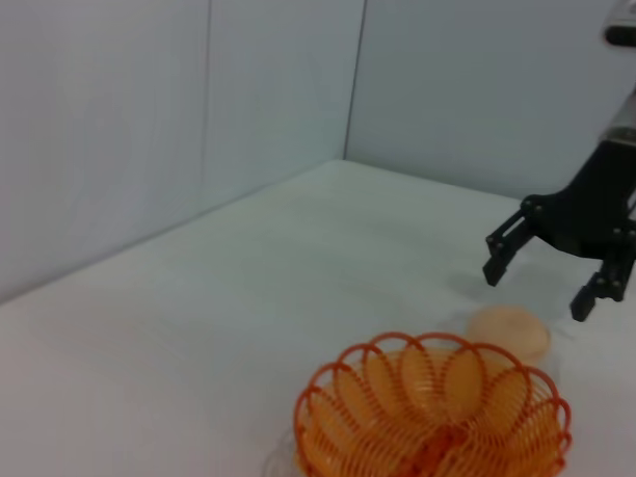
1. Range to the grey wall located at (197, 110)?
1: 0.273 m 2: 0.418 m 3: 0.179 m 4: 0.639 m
4
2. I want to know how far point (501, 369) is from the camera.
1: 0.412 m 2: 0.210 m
1
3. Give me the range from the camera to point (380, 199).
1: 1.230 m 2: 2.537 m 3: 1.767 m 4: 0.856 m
4
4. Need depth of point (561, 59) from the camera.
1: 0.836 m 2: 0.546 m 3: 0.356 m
1
